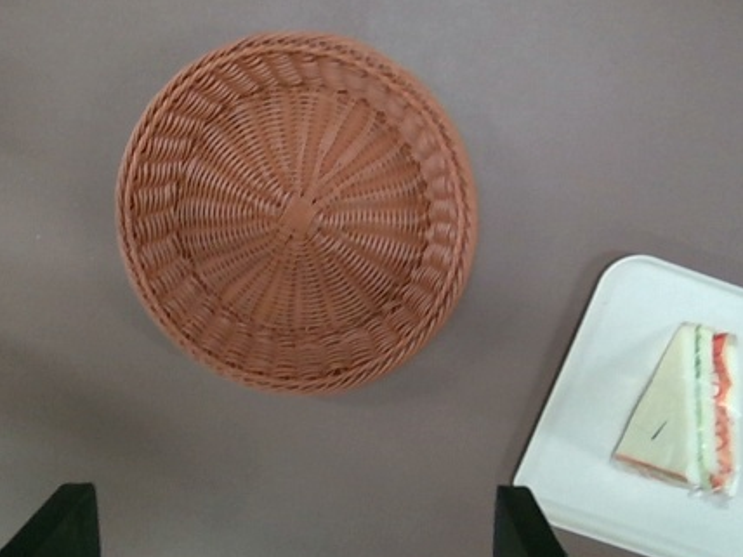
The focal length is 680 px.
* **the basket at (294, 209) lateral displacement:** Left: 3 centimetres
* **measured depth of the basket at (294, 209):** 58 centimetres
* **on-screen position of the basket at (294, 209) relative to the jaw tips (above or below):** Above
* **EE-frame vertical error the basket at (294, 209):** Up: 4 centimetres
